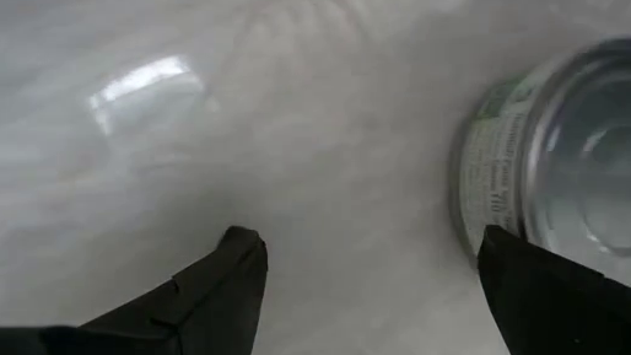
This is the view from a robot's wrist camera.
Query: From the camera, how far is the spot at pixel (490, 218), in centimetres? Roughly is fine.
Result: 11 centimetres
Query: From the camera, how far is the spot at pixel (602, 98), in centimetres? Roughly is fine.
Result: 11 centimetres
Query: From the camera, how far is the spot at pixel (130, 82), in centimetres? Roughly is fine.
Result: 10 centimetres
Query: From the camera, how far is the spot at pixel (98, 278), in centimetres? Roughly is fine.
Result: 10 centimetres
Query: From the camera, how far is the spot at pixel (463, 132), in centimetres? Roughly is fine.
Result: 13 centimetres
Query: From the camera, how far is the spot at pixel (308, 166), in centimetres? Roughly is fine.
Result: 11 centimetres
